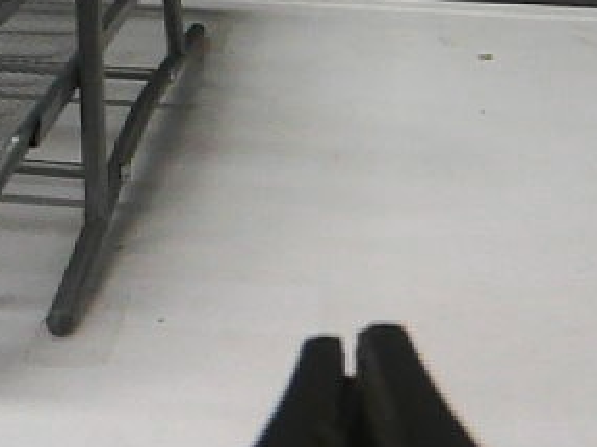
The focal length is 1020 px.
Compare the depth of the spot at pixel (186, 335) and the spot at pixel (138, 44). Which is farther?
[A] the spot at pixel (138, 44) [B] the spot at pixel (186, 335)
A

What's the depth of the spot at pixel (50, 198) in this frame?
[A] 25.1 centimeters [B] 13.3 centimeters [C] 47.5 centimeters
C

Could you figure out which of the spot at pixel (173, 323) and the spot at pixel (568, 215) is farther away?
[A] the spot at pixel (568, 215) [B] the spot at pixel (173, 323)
A

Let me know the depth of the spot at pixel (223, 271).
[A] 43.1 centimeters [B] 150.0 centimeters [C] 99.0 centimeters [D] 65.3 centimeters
A

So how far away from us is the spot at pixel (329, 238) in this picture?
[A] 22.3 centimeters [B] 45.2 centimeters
B

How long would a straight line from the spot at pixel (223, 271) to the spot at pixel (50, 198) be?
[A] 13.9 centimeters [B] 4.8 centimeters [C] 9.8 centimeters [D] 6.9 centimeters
C

